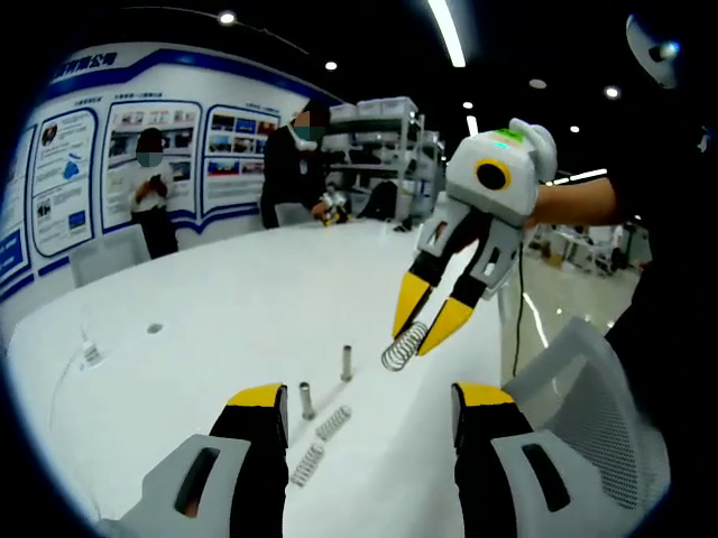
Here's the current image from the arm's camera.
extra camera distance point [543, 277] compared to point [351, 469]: 2.80 m
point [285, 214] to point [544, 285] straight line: 3.43 m
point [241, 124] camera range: 1.83 m
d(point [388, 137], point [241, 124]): 2.04 m
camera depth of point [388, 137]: 3.01 m
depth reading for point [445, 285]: 0.68 m
